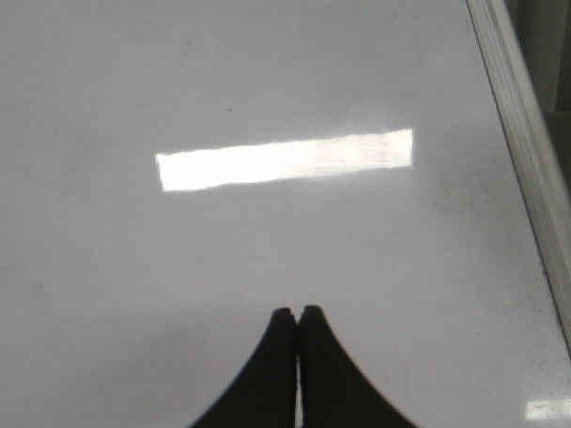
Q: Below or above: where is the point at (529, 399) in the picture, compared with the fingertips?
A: below
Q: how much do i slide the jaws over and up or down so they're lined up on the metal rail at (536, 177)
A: 11.0cm right / 1.3cm up
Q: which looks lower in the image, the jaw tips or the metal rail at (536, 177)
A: the jaw tips
